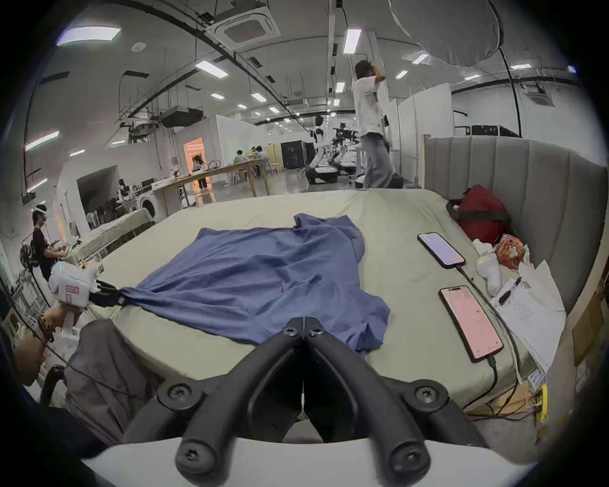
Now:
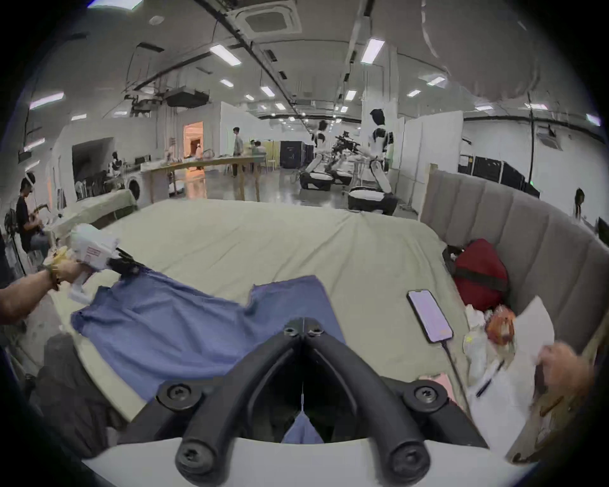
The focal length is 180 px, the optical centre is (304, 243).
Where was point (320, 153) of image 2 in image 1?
[321, 148]
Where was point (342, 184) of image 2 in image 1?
[348, 174]
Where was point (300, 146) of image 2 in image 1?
[300, 145]
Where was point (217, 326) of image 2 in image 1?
[260, 274]
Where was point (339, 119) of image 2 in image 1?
[333, 112]
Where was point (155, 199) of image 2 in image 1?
[170, 212]
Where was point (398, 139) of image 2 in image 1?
[394, 121]
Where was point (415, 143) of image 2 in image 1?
[410, 122]
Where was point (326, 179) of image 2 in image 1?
[331, 171]
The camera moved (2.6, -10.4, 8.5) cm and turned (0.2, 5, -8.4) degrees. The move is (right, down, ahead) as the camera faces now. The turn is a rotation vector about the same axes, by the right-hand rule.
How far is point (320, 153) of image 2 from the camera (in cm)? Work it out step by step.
In image 1: (321, 148)
Lens distortion: too large to triangulate
Depth by eye ≈ 342.0 cm
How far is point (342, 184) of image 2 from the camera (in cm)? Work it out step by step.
In image 1: (348, 174)
Lens distortion: small
Corrected for the turn = (348, 174) rotated by (-0.2, -5, 8.4) degrees = (341, 182)
Parallax in y = 182 - 184 = -2 px, too small to triangulate
Depth by eye ≈ 462.9 cm
